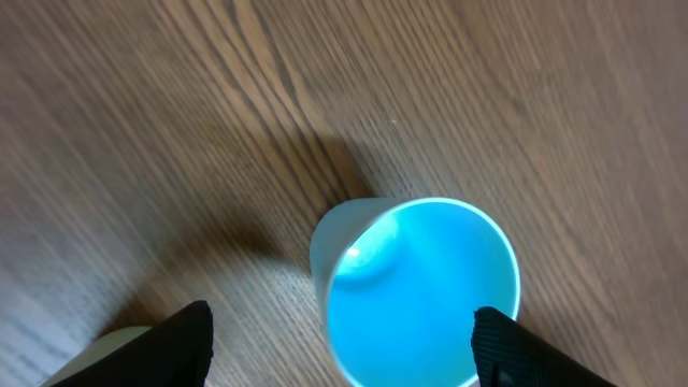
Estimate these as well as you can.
Operator: Give the horizontal offset in the image from the fingertips to the light blue cup. No need to be exact.
Robot: Right 0.04 m.
Operator: Distance from the jaw tips to the light blue cup along the approach axis? No need to be exact.
Robot: 0.08 m.
